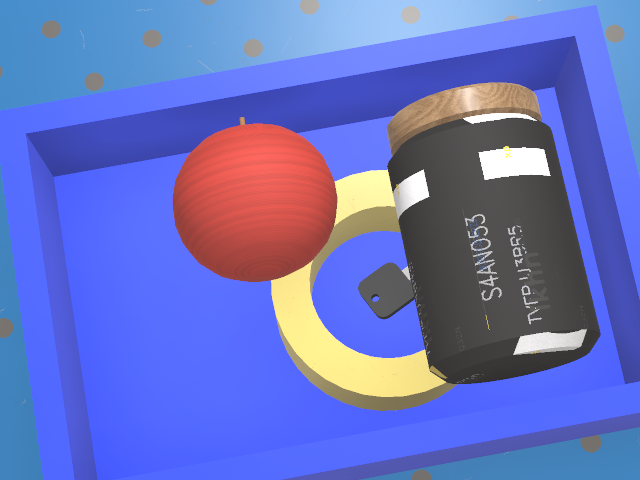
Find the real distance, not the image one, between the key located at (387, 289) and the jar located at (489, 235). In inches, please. That's roughly 3.5 inches.
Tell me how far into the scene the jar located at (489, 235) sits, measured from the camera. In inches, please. It's about 25.2 inches away.
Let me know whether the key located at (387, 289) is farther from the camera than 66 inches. No
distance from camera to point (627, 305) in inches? 28.1 inches, roughly.
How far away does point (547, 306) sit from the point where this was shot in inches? Its depth is about 24.9 inches.
